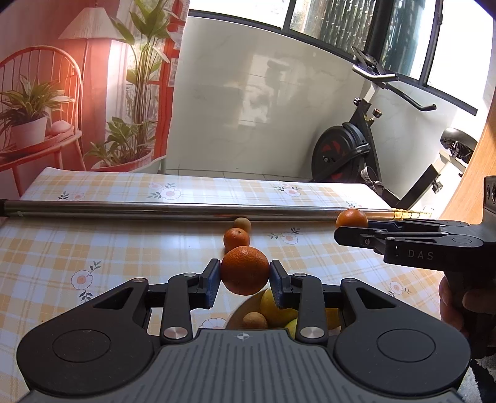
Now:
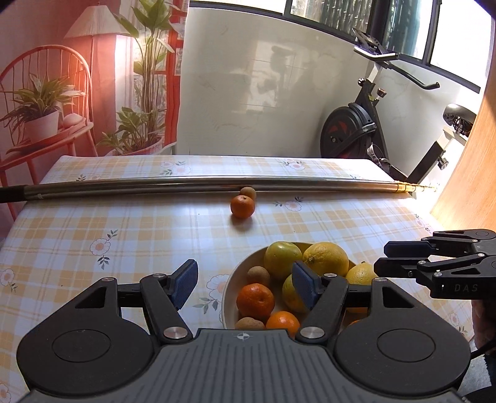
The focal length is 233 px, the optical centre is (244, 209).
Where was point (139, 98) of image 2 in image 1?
[130, 108]
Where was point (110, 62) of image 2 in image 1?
[103, 69]
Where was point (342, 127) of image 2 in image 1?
[335, 147]
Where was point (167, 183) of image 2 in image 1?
[156, 210]
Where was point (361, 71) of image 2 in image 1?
[357, 90]
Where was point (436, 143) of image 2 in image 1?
[431, 166]
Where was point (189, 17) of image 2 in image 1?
[187, 26]
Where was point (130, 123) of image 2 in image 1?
[120, 134]
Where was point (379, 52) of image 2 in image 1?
[377, 72]
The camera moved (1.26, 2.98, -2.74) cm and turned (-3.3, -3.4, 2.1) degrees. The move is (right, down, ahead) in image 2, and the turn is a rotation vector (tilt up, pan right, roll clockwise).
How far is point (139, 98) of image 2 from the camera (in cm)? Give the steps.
In image 1: (130, 108)
Lens distortion: too large to triangulate
Depth by eye: about 85.7 cm
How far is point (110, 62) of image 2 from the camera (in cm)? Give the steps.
In image 1: (103, 69)
Lens distortion: too large to triangulate
Depth by eye: about 63.8 cm
